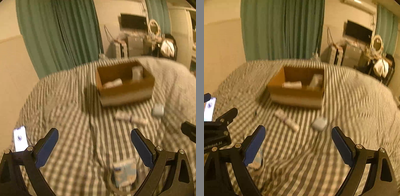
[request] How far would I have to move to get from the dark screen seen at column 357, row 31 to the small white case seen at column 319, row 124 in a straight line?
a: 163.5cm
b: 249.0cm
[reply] b
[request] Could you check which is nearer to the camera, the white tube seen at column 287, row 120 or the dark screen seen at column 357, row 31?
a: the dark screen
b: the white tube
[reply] b
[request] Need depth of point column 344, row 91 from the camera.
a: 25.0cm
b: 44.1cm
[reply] b
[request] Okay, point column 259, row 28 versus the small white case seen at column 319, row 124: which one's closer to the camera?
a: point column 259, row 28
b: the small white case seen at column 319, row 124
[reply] b
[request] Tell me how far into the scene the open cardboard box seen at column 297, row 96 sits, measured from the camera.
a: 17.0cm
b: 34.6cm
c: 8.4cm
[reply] b
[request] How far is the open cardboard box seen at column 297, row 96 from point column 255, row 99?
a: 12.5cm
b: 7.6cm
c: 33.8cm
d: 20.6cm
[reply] d
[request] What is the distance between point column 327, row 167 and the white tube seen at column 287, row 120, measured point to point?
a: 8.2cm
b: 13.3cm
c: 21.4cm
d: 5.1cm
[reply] c
